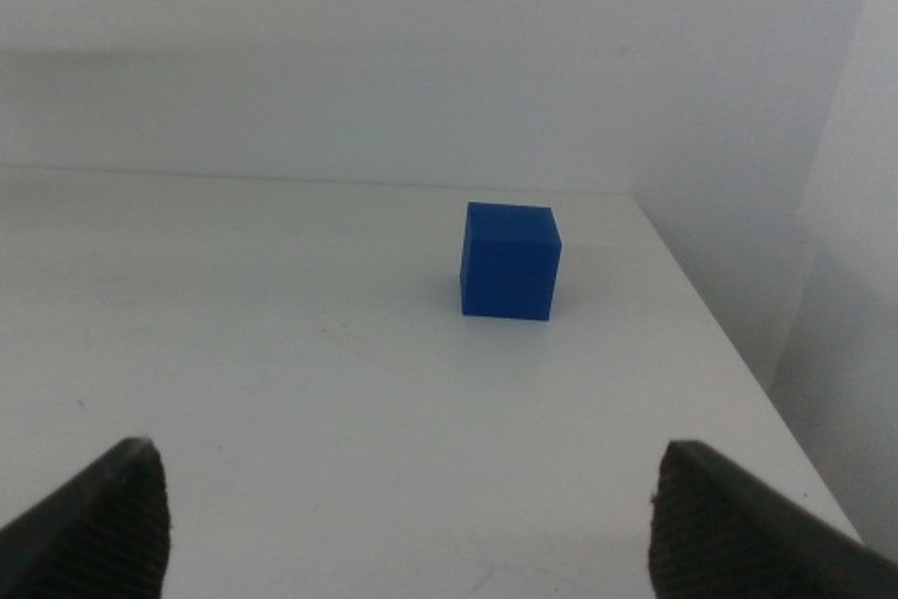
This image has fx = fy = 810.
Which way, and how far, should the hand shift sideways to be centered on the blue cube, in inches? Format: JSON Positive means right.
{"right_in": 2.8}
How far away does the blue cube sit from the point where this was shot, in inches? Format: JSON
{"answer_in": 17.7}
